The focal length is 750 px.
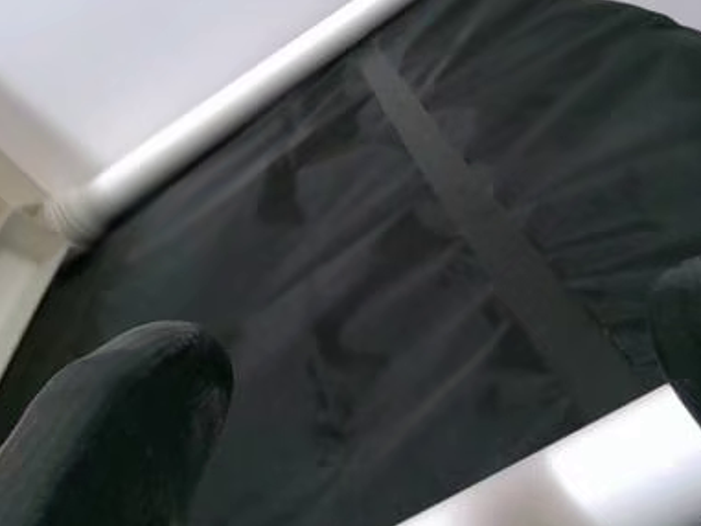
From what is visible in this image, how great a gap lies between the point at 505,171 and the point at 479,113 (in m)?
0.066

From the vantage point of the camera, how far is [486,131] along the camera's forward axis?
35.1 centimetres

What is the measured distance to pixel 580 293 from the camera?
230 mm

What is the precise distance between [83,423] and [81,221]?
58.1 centimetres

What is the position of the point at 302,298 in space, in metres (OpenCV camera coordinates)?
(-0.021, 0.016, 0.328)

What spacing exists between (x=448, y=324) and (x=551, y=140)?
106 millimetres

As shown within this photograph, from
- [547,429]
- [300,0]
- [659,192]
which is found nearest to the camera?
[547,429]

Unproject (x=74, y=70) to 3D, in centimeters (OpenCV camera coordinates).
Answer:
(-22.1, -15.4, 60.0)

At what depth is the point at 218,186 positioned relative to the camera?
20.87 inches

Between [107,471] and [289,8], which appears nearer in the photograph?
[107,471]

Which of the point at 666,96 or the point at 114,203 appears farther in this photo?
the point at 114,203

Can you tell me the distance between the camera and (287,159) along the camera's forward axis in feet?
1.605

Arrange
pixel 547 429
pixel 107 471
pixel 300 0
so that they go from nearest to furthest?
pixel 107 471 → pixel 547 429 → pixel 300 0

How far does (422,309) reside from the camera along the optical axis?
0.886ft

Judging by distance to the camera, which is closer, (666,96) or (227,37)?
(666,96)

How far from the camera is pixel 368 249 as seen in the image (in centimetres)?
33.0

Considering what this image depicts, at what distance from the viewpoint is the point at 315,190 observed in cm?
41.7

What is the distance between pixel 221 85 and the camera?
611mm

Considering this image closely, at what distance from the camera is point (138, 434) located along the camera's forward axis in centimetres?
7.5

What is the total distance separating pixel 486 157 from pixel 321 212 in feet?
0.318

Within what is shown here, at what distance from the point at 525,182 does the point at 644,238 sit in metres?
0.073

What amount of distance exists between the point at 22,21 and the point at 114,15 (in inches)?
2.77

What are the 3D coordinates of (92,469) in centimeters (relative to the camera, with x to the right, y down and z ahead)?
(-2.3, 1.8, 6.7)
